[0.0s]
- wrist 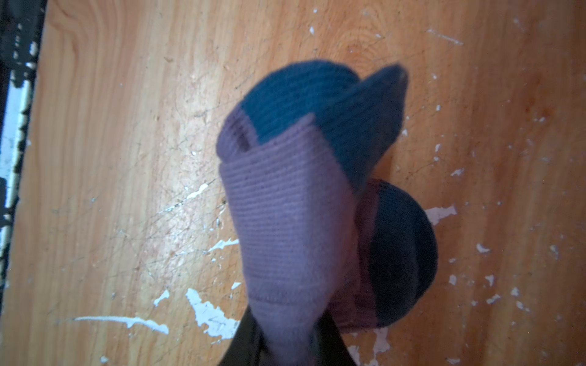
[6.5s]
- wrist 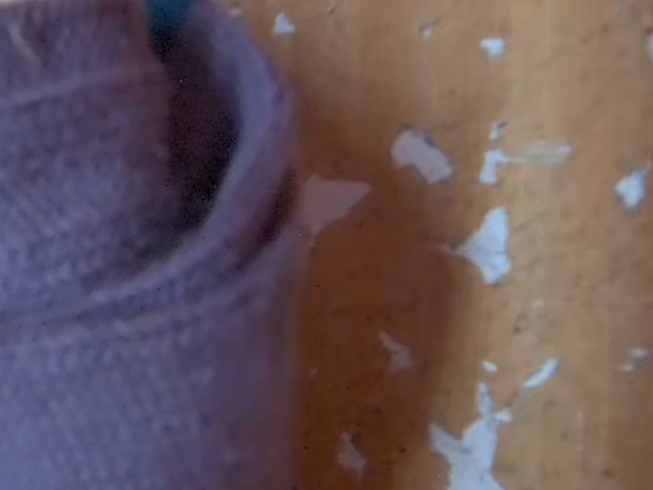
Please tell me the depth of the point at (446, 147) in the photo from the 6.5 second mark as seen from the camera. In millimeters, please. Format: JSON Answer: {"answer_mm": 114}
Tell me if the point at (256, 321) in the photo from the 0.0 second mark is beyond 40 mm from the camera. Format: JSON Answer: {"answer": true}
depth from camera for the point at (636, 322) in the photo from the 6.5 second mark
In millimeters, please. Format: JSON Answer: {"answer_mm": 118}
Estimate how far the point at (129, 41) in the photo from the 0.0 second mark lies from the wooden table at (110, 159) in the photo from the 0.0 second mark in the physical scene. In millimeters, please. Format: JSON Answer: {"answer_mm": 59}
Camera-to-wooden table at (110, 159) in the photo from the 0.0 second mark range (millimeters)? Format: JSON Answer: {"answer_mm": 110}
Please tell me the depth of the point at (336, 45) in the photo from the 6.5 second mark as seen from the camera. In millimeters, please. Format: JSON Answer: {"answer_mm": 111}
